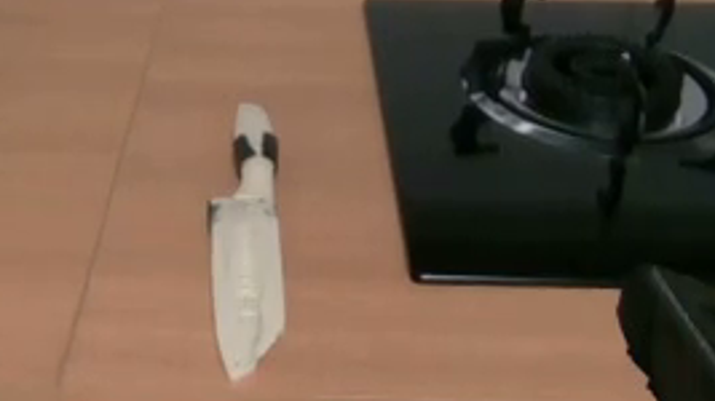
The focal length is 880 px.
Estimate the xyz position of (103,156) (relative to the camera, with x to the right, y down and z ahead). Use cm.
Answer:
(-18.5, -3.2, 62.4)

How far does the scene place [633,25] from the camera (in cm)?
85.6

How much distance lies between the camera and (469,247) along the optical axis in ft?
1.874

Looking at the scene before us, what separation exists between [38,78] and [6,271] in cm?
25.2

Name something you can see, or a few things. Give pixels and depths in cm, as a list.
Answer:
- knife (250,274): 51.3 cm

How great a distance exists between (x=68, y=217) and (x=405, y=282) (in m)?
0.223

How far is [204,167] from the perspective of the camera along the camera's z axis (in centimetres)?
62.2

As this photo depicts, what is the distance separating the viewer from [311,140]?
66.4cm

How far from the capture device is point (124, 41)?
0.776 metres

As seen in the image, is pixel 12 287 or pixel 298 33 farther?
pixel 298 33

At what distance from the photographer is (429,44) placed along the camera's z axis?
812mm

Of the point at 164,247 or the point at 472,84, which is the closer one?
the point at 164,247

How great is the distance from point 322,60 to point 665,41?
30.6 centimetres

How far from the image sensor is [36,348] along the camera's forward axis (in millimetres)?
458

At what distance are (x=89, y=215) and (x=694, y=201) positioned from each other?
1.355 feet

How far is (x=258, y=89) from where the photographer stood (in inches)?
28.59

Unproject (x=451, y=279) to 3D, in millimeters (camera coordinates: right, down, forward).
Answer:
(55, 49, 545)
